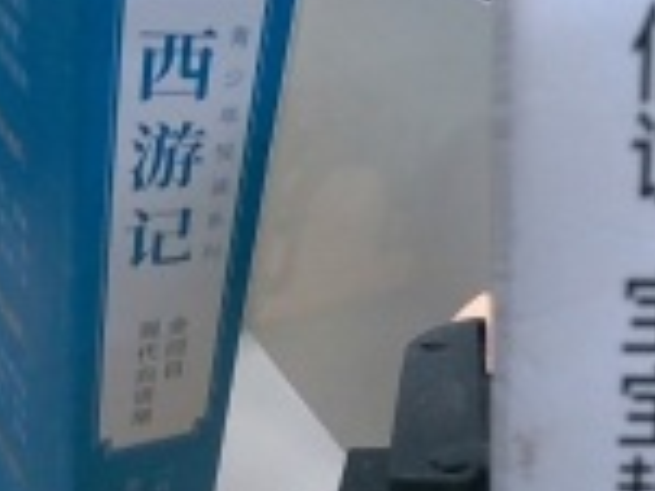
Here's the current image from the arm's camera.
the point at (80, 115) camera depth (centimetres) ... 13.3
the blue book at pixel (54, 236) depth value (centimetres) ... 14.8
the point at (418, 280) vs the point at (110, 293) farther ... point at (418, 280)
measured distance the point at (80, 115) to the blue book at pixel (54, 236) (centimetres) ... 2.4
